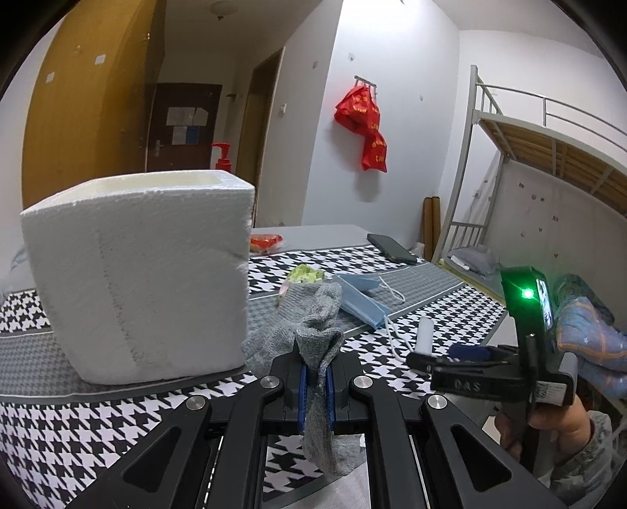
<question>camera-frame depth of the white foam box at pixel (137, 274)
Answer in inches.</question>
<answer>5 inches</answer>
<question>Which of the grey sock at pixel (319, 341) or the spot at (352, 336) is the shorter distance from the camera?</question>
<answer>The grey sock at pixel (319, 341)</answer>
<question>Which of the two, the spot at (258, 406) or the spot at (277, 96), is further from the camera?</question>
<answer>The spot at (277, 96)</answer>
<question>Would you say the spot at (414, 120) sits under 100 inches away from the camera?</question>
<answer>Yes</answer>
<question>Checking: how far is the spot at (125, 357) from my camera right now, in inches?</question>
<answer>6 inches</answer>
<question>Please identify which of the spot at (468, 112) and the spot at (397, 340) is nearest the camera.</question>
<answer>The spot at (397, 340)</answer>
